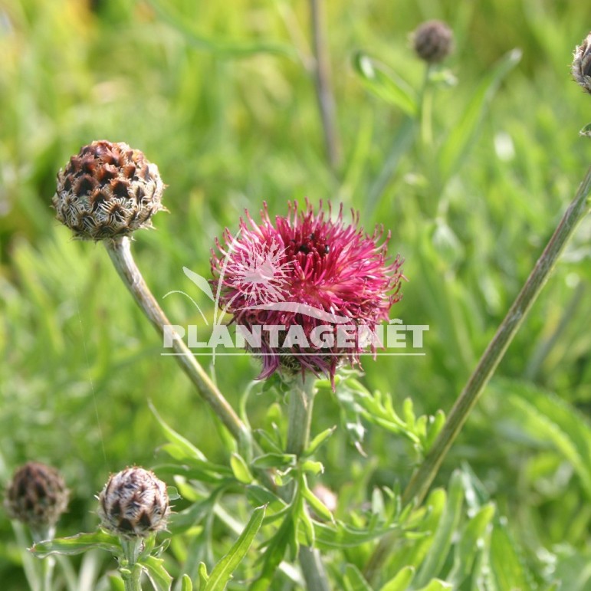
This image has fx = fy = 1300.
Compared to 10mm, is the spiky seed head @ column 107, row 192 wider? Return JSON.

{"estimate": true}

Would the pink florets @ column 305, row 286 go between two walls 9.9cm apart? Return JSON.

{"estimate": true}

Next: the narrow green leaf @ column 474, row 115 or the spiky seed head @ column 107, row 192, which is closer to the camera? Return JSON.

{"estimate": "spiky seed head"}

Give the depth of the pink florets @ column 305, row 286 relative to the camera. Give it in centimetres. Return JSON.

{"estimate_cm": 31}

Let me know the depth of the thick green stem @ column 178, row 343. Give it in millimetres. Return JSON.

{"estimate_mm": 317}

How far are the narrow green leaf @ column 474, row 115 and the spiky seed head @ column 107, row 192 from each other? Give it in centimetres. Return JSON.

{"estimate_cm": 19}

